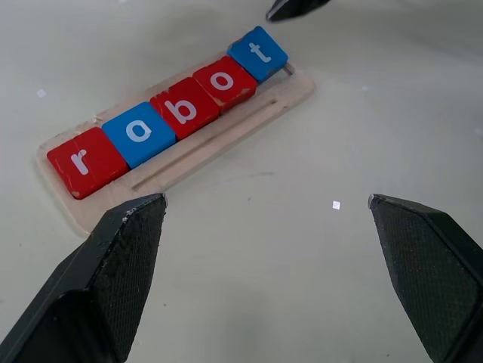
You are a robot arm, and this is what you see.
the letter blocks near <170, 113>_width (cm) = 3
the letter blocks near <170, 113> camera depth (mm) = 167
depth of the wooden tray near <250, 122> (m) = 0.18
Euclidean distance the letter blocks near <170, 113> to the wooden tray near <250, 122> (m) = 0.05
